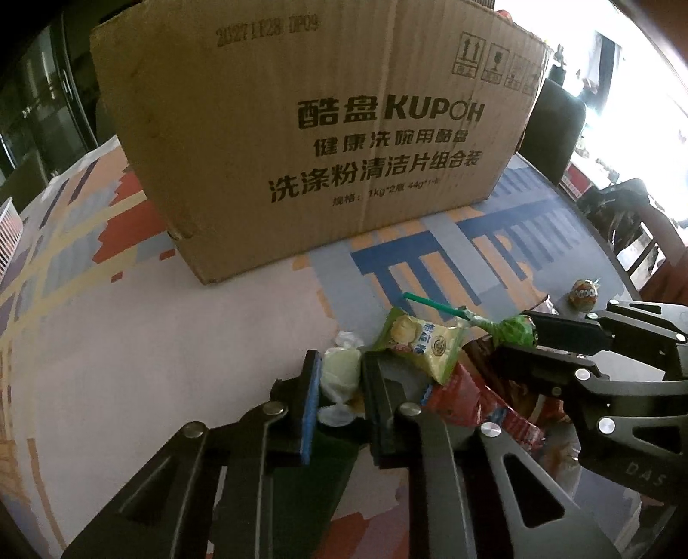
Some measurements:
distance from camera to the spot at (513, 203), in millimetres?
~199 millimetres
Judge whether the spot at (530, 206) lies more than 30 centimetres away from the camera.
nope
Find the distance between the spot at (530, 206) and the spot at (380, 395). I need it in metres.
~0.238 metres
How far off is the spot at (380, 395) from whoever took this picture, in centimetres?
~8.9 centimetres
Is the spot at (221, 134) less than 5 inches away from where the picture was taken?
yep
